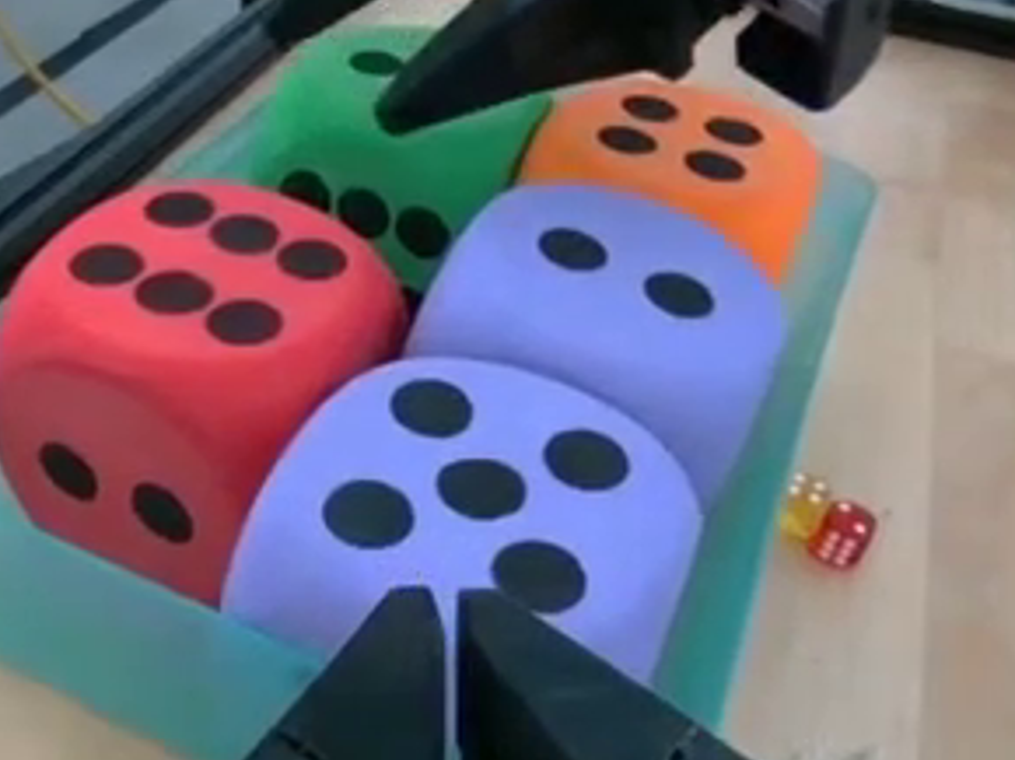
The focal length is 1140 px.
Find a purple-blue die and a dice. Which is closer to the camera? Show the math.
Purple-blue die: at (460, 474), depth ≈ 21.0 cm
Dice: at (694, 148), depth ≈ 30.5 cm
Compare the depths: 21.0 < 30.5
Closer: purple-blue die
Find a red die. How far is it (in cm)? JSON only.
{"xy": [204, 306], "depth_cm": 24.2}
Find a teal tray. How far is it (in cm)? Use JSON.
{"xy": [180, 674], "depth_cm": 22.9}
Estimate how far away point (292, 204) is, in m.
0.267
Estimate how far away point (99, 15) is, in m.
2.460
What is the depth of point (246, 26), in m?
0.511
